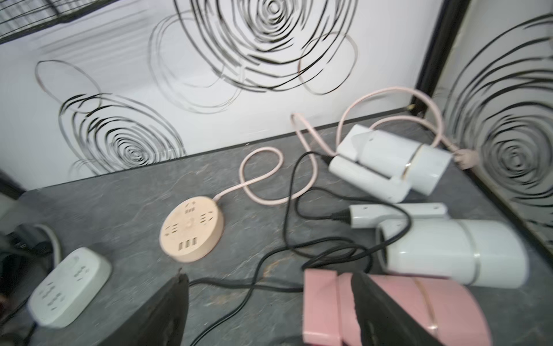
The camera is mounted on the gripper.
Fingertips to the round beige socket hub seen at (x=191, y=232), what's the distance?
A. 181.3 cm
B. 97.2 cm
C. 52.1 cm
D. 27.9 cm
D
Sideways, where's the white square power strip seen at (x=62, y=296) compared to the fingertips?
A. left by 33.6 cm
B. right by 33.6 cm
A
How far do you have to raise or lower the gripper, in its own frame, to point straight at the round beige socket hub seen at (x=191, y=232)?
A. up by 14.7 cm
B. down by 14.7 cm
B
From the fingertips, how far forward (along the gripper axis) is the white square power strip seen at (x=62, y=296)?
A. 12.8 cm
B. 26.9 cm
A
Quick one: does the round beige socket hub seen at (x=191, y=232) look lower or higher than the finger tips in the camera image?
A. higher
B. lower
A
